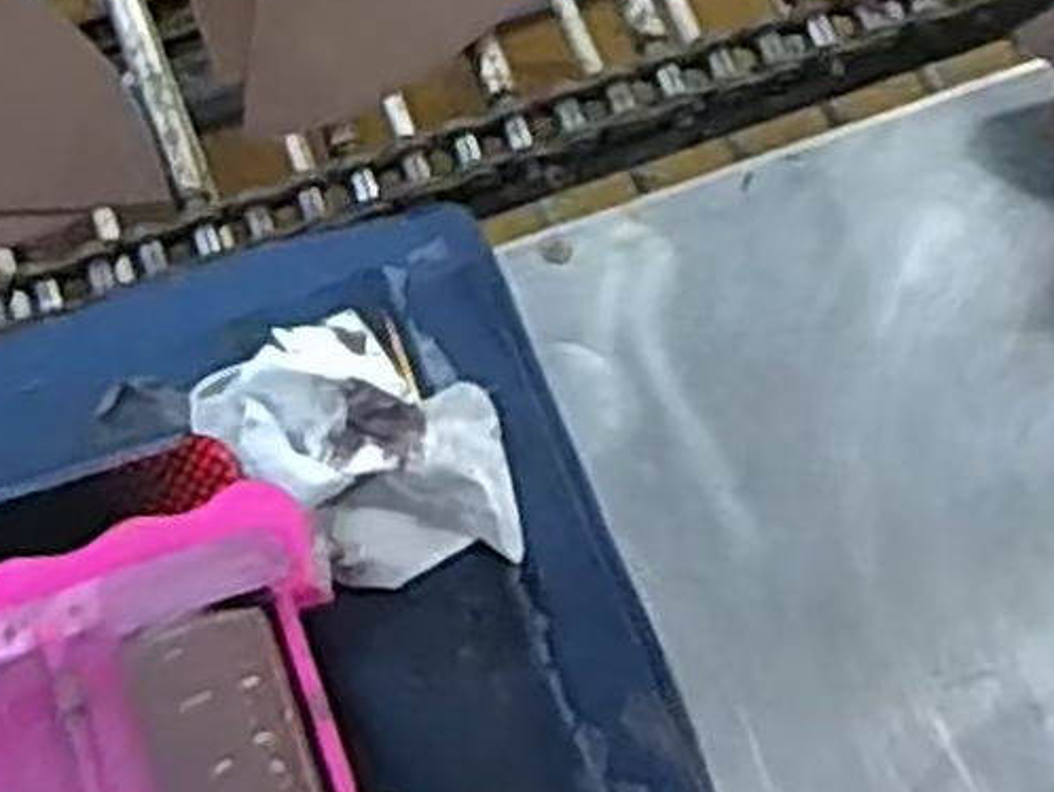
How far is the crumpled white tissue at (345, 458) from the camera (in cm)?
48.6
